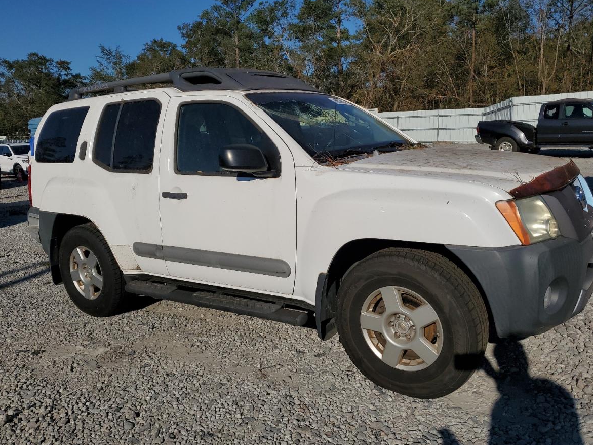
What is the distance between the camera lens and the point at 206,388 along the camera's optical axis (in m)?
3.37

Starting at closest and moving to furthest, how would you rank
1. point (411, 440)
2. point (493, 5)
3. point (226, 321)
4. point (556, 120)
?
point (411, 440), point (226, 321), point (556, 120), point (493, 5)

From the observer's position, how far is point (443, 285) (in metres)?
2.81

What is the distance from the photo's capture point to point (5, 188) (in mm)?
18884

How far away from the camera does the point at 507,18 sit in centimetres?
3582

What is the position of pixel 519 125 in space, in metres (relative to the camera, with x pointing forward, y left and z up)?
(17.69, -7.55, 3.26)

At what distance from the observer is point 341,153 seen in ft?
11.7

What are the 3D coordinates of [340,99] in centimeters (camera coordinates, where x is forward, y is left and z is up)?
(451, -38, 105)

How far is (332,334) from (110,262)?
2.08 m

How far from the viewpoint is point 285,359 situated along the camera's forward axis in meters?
3.73

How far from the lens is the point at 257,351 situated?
389 cm

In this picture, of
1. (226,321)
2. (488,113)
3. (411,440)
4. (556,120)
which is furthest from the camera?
(488,113)

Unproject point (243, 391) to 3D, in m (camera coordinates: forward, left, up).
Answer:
(3.31, 0.33, -1.06)

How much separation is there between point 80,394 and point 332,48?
3526 centimetres

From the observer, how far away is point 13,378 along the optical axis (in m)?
3.65

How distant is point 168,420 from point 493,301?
1.93m

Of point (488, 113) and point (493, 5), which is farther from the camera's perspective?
point (493, 5)

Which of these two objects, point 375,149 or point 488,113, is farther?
point 488,113

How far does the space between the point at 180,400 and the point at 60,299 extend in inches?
105

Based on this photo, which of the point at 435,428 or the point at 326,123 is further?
the point at 326,123

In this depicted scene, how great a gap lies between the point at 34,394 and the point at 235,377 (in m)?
1.29

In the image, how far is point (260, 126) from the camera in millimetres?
3567

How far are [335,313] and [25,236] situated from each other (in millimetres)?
7485
